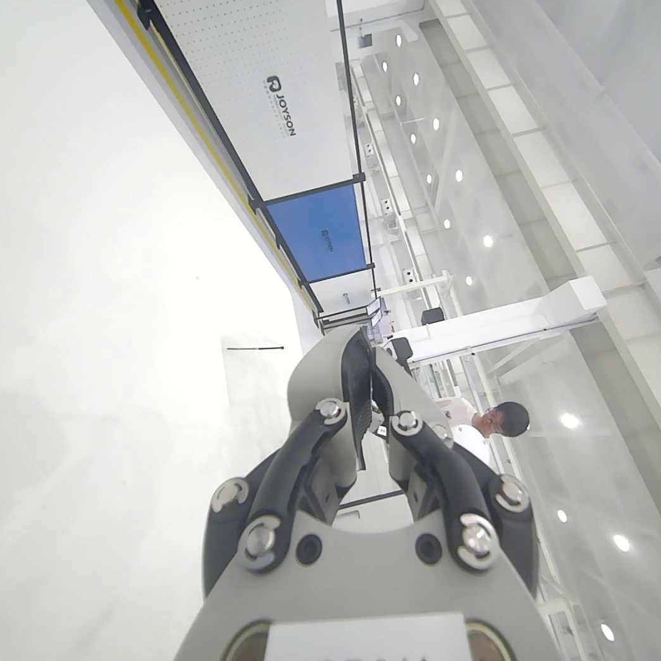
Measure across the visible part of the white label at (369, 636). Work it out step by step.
Actual size ≈ 3.3 cm
Opposite edges: (269, 636), (466, 636)
Size in the image = 466 - 269 = 197 px
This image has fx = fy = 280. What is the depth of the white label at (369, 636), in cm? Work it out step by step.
Distance from the camera = focal length × actual size / size in the image = 280 × 3.3 / 197 = 4.7 cm
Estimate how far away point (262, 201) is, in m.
2.068
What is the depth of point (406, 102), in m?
5.350
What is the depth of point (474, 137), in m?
4.295
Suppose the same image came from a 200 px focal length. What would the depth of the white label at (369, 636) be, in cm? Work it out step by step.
Distance from the camera = focal length × actual size / size in the image = 200 × 3.3 / 197 = 3.4 cm
